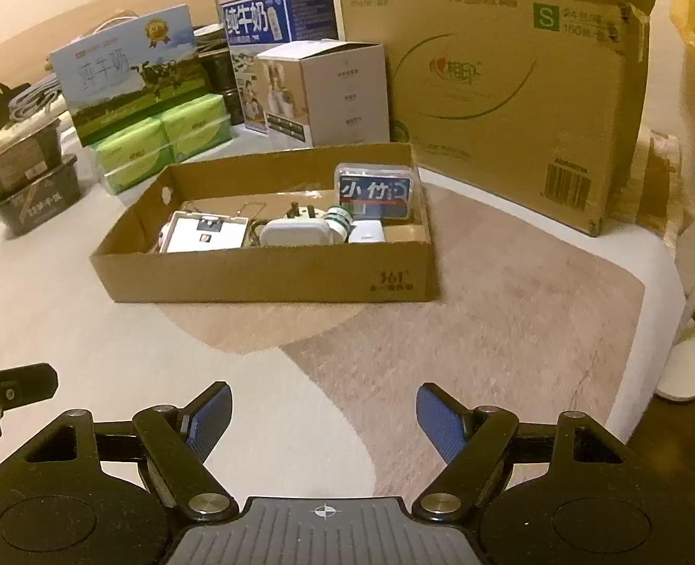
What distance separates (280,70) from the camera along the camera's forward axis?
437mm

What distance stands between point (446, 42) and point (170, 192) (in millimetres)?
406

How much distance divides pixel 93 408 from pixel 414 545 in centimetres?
33.4

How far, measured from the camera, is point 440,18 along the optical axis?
1.234 ft

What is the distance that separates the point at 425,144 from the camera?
51.3 cm

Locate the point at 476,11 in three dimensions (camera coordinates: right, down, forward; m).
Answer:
(0.145, -0.295, 0.339)

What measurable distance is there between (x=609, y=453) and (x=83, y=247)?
0.61 meters

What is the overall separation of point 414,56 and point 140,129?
463mm

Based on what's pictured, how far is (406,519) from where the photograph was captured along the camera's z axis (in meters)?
0.05

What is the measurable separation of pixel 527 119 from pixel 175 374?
1.434 ft

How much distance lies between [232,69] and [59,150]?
0.37m

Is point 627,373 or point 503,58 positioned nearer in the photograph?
point 627,373

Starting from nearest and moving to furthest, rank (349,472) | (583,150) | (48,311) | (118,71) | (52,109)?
(349,472), (583,150), (48,311), (118,71), (52,109)

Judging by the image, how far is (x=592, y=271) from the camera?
34.9 centimetres

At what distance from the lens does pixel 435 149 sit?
0.51 m

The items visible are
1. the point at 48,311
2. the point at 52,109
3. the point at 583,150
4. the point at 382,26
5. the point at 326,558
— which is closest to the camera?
the point at 326,558

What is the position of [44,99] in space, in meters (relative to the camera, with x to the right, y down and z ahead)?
(-0.962, -0.605, 0.887)

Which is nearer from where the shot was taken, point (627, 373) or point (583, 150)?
point (627, 373)

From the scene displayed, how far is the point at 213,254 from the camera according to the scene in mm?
319

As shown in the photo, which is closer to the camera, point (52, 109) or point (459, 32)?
point (459, 32)

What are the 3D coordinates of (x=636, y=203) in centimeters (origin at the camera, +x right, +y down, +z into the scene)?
(40.6, -11.2, 43.6)

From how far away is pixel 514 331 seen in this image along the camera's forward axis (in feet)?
1.01

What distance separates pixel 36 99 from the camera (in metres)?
0.87
